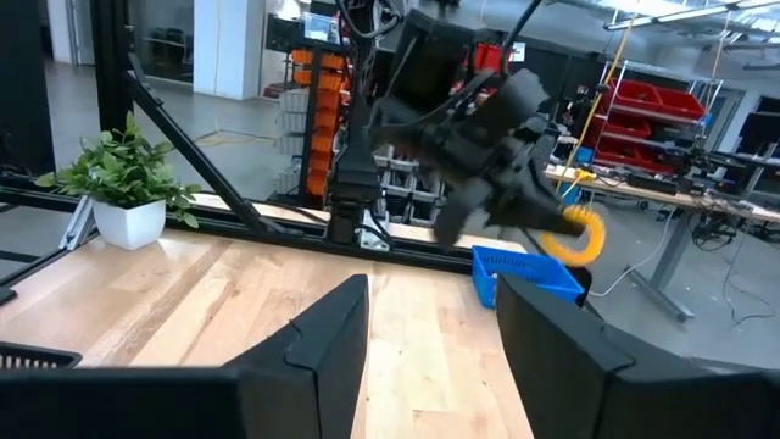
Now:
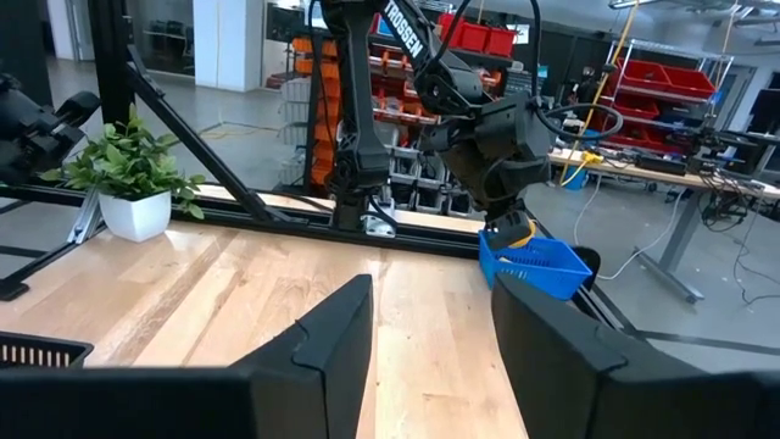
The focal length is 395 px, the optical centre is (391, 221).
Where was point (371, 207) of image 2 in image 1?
[365, 220]
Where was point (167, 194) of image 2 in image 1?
[162, 202]
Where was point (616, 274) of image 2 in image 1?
[607, 291]
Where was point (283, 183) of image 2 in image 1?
[278, 192]
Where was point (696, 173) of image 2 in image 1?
[687, 193]
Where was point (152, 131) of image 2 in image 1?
[149, 139]
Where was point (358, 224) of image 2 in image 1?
[353, 237]
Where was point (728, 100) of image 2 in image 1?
[717, 122]
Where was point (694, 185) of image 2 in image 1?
[684, 205]
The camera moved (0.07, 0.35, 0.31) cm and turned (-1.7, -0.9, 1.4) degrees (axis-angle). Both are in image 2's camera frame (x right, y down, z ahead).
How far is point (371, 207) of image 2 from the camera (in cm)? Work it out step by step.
In image 1: (365, 220)
Lens distortion: small
With the camera's turn undone = (365, 220) rotated by (1.7, 0.9, -1.4) degrees = (371, 209)
Disparity in y = 209 - 207 = 2 px, too small to triangulate
Depth: about 71.2 cm
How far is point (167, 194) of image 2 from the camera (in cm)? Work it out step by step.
In image 1: (162, 202)
Lens distortion: small
With the camera's turn undone = (162, 202) rotated by (1.7, 0.9, -1.4) degrees = (169, 196)
Disparity in x = 169 - 167 = 2 px, too small to triangulate
Depth: about 58.1 cm
